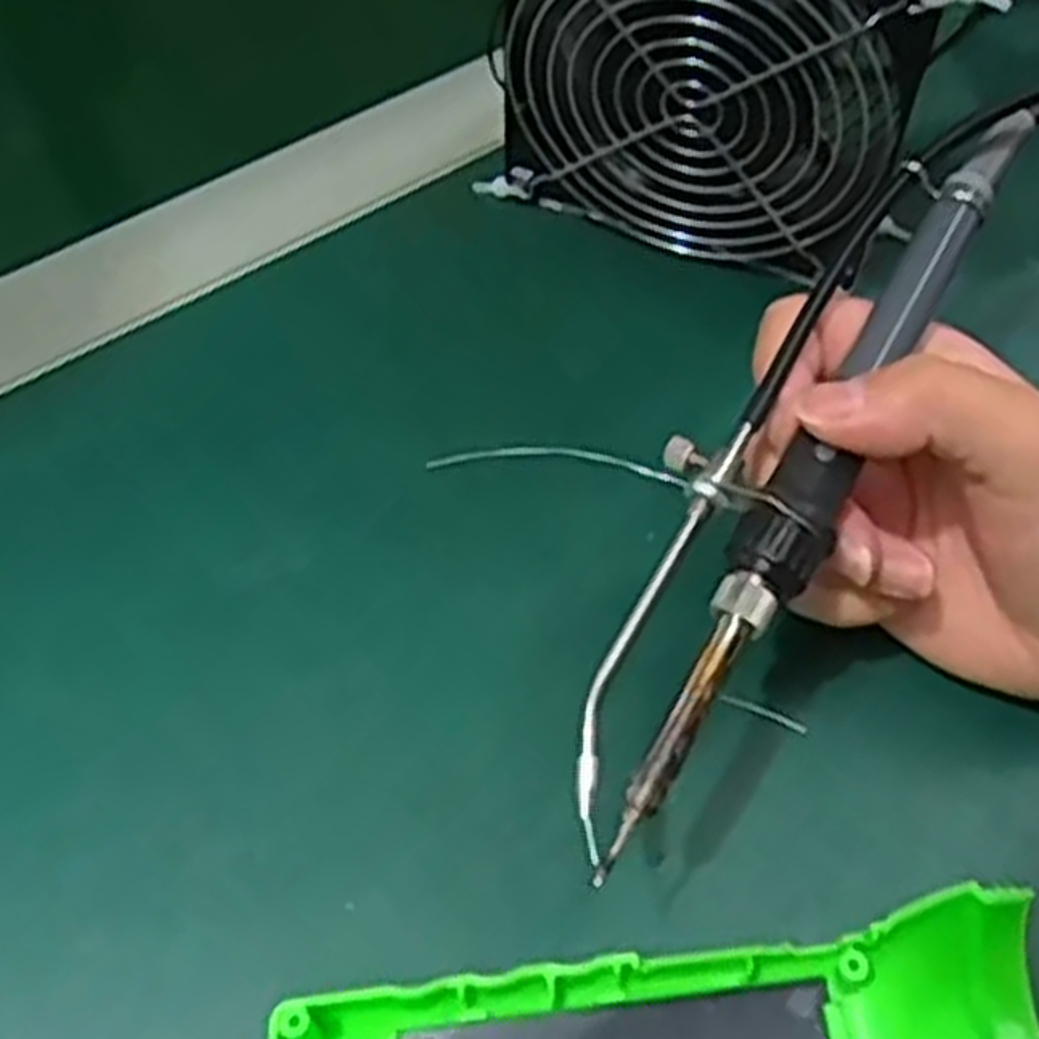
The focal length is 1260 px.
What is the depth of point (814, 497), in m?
0.28
